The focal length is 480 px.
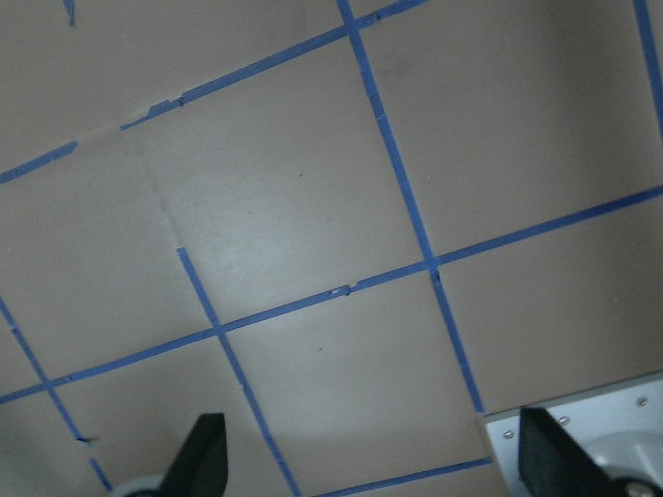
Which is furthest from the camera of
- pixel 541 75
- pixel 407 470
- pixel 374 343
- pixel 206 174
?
pixel 407 470

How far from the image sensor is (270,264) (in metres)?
0.516

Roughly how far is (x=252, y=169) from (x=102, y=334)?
10.74 inches

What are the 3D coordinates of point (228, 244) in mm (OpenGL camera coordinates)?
(-112, 4, -515)

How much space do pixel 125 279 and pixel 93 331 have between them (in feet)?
0.274

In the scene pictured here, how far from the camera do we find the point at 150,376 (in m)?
0.574

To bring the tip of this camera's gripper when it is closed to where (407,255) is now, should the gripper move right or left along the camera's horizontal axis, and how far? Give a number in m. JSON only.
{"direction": "right", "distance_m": 0.065}

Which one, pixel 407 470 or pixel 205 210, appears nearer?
pixel 205 210

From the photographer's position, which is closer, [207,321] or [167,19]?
[167,19]

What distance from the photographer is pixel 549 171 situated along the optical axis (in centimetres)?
45.9

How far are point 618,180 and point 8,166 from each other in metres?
0.623

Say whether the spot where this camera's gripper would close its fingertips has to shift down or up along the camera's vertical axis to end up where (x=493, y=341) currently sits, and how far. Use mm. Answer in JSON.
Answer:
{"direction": "down", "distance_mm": 41}

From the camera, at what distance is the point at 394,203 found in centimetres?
48.3

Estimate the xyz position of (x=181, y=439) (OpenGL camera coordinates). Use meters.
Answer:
(-0.188, -0.237, -0.596)

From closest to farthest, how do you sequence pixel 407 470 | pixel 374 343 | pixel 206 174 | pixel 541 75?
pixel 541 75 → pixel 206 174 → pixel 374 343 → pixel 407 470

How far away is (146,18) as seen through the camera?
45.8 cm

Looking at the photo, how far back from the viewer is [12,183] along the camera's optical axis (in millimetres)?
521

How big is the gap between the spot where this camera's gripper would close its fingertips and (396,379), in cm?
39.5

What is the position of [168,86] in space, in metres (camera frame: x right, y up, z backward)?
(-0.163, 0.160, -0.474)

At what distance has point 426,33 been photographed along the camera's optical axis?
0.436 meters

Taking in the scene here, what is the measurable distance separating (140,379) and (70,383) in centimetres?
9.2

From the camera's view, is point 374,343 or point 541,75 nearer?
point 541,75

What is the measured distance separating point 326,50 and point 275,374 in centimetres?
35.2

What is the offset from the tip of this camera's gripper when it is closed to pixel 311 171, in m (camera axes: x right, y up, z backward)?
(-0.034, 0.135, -0.323)

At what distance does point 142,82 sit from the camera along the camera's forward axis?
47.5 centimetres

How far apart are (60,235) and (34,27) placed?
0.699ft

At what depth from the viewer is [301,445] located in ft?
1.901
